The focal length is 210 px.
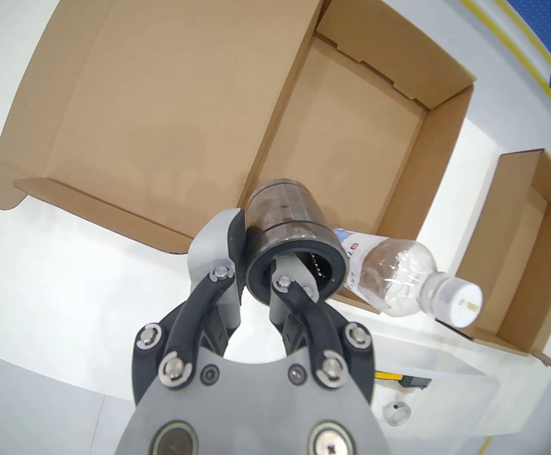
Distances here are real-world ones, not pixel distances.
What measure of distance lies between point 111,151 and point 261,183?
166 mm

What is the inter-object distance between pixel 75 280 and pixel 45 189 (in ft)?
0.44

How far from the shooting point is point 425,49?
0.21 metres

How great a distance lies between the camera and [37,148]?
0.650 ft

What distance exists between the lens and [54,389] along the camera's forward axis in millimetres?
715

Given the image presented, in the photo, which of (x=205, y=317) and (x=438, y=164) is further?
(x=438, y=164)

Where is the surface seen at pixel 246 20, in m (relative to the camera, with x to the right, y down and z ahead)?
(-0.014, -0.206, 0.190)

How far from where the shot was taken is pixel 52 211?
23.6 cm

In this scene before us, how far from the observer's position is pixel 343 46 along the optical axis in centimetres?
24.7

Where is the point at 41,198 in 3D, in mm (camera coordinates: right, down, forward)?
(-179, -26, 157)

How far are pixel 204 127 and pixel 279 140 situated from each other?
10.3cm

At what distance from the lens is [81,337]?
26.3 cm

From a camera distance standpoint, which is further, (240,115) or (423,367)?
(423,367)

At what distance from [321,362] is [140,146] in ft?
0.75

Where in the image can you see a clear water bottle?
(400, 280)

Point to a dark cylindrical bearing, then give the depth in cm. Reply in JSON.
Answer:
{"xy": [288, 233], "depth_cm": 10.5}

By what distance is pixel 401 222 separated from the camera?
0.27 meters

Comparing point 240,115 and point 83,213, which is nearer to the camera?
point 83,213

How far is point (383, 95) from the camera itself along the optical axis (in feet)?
0.90
